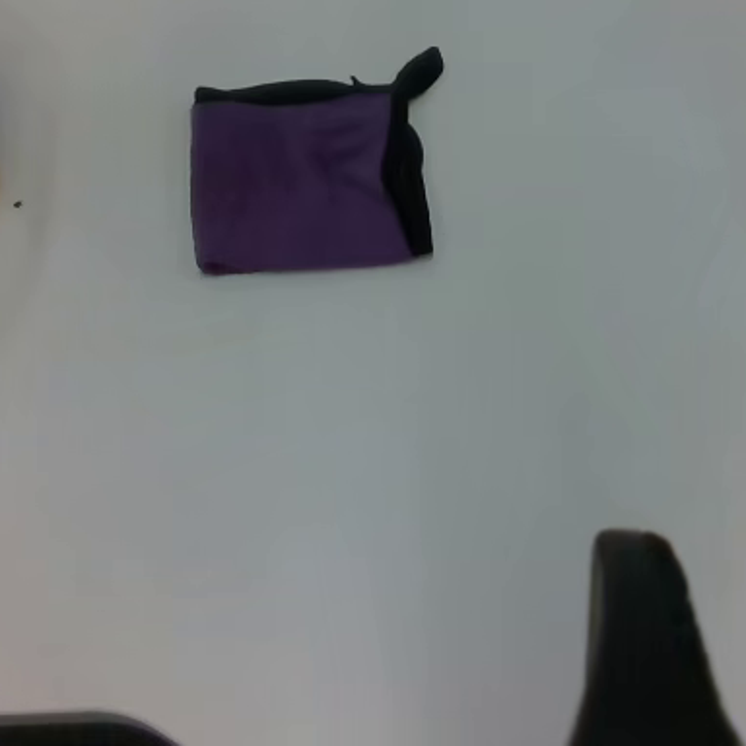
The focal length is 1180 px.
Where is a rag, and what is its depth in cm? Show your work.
Position in the image: (305, 179)
Edges: (192, 169), (423, 156)
Size in pixels = sqrt((423 - 192)^2 + (169 - 156)^2) = 231 px
Actual size ≈ 11.3 cm
Depth = focal length * actual size / size in pixels = 1180 * 11.3 / 231 = 57.7 cm
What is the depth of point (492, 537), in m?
0.48
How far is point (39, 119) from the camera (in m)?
0.61
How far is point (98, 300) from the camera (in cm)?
55.0
